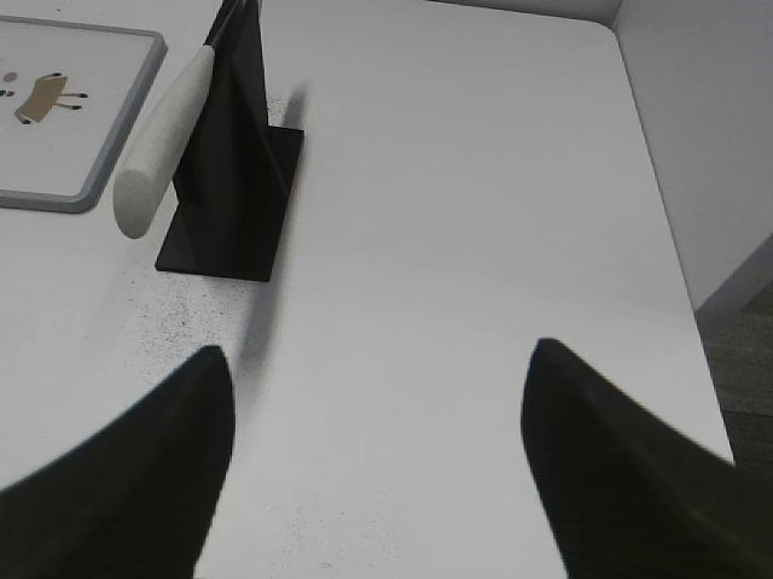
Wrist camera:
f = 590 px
<question>how wide would u say the handle is
(Unit: inches)</question>
<answer>0.8 inches</answer>
